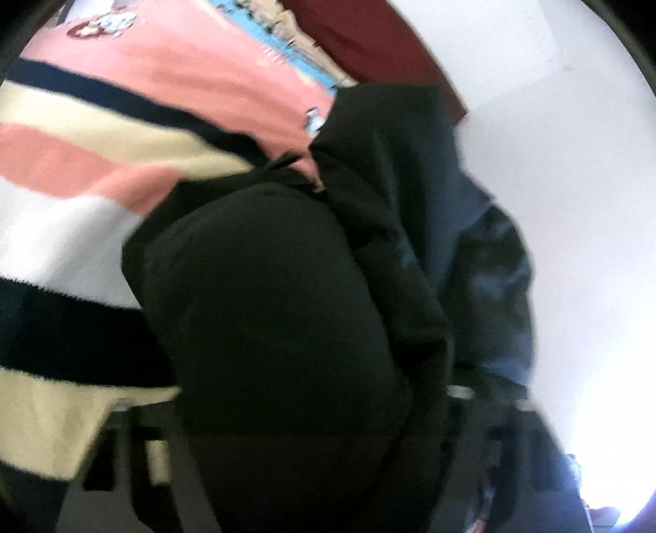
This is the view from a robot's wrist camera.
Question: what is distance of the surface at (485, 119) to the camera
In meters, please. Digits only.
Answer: 1.189

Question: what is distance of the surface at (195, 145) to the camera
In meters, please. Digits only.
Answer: 0.153

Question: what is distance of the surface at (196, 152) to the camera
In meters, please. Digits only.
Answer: 0.152

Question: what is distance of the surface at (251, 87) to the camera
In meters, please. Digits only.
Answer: 0.251

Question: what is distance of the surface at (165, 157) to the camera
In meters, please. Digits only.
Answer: 0.129

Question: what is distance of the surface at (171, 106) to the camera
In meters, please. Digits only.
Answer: 0.143

